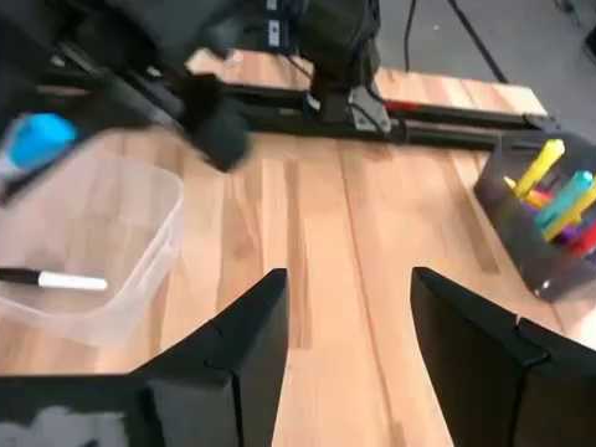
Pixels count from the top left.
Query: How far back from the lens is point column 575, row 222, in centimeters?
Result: Somewhere near 42.0 cm.
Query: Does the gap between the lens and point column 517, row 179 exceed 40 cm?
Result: yep
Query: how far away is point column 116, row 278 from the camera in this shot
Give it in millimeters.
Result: The depth is 368 mm.
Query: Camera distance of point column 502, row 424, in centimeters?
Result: Around 6.4 cm.
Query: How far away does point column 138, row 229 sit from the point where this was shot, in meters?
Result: Around 0.404 m.
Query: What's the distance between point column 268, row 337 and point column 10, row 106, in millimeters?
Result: About 186 mm.
